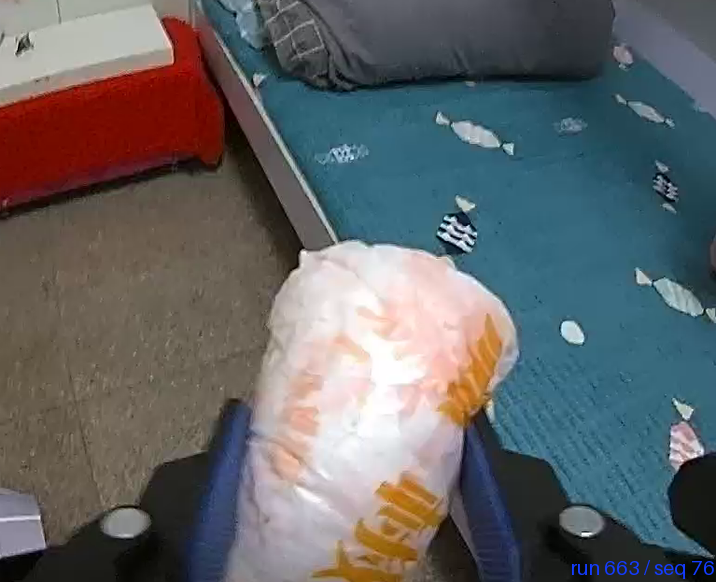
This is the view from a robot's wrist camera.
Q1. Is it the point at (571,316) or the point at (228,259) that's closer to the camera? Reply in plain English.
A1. The point at (571,316), I think.

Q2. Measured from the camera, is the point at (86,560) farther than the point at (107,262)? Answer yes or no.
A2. no

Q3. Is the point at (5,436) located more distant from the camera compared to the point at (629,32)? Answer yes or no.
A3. no

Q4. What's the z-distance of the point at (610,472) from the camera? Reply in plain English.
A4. Looks like 68.2 centimetres.

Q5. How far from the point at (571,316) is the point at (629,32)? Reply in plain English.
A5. About 122.3 centimetres apart.

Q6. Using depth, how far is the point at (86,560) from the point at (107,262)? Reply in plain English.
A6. 138.4 centimetres

